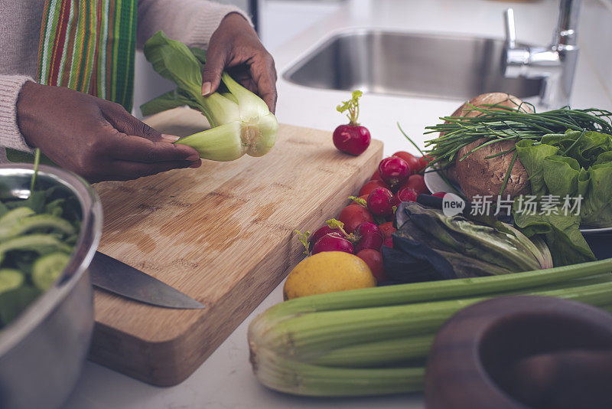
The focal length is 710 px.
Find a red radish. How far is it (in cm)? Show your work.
Pixel: (352, 130)
Endpoints: (352, 154), (353, 91)
Size in the image = √((353 - 352)² + (154 - 91)²) = 63 px
Real size ≈ 7.6 cm
Distance from the camera = focal length × real size / size in the image = 710 × 7.6 / 63 = 85.7 cm
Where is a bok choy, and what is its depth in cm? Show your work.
Pixel: (218, 108)
Endpoints: (144, 44), (265, 152)
Size in the image = √((265 - 144)² + (152 - 44)²) = 162 px
Real size ≈ 19.0 cm
Distance from the camera = focal length × real size / size in the image = 710 × 19.0 / 162 = 83.3 cm
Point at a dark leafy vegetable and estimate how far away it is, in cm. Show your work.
Pixel: (454, 247)
Endpoints: (382, 247), (548, 256)
Size in the image = √((548 - 382)² + (256 - 247)²) = 166 px
Real size ≈ 14.4 cm
Distance from the camera = focal length × real size / size in the image = 710 × 14.4 / 166 = 61.6 cm
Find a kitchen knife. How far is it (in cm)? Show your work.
Pixel: (137, 283)
Endpoints: (89, 265), (204, 306)
Size in the image = √((204 - 89)² + (306 - 265)²) = 122 px
Real size ≈ 10.6 cm
Distance from the camera = focal length × real size / size in the image = 710 × 10.6 / 122 = 61.7 cm
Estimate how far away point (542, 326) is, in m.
0.484
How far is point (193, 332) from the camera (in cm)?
58.8
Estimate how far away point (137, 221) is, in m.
0.727
